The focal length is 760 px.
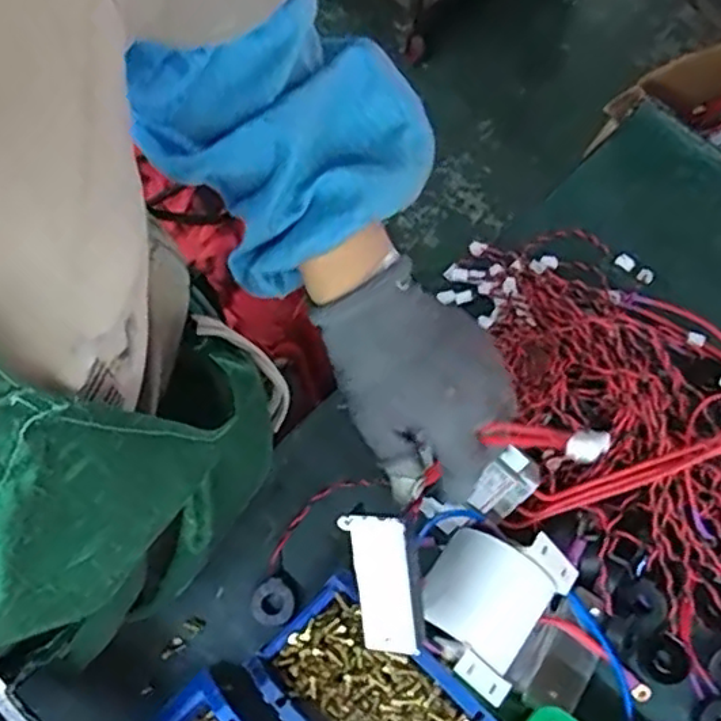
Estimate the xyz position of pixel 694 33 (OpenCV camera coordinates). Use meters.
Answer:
(0.759, -0.729, 1.878)

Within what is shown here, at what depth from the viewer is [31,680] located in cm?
53.8

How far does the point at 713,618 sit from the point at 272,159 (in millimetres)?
472

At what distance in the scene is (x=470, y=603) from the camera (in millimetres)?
507

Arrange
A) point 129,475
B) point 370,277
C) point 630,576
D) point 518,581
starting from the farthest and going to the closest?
point 630,576
point 518,581
point 370,277
point 129,475

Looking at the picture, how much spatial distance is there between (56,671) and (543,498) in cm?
38.9

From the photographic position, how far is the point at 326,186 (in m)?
0.377

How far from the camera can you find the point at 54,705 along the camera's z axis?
0.535 m

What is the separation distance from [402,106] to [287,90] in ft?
0.196

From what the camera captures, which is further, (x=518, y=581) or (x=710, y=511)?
(x=710, y=511)

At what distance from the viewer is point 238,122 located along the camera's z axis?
371 mm

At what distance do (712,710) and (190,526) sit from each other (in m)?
0.408

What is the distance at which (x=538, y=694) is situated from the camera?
52.9 cm

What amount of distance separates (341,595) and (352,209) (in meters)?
0.295

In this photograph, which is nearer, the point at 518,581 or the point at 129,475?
the point at 129,475

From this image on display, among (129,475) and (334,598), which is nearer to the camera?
(129,475)

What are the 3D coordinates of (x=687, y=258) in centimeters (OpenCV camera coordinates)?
(31.1, -9.2, 75.5)

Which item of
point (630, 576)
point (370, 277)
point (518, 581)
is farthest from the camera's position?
point (630, 576)

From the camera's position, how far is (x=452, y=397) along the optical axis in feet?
1.291

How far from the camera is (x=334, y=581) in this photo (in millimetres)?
542

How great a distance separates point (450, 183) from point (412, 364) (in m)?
1.364

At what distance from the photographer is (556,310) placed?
616 mm

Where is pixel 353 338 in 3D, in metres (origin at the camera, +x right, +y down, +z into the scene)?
(-0.004, -0.009, 0.400)
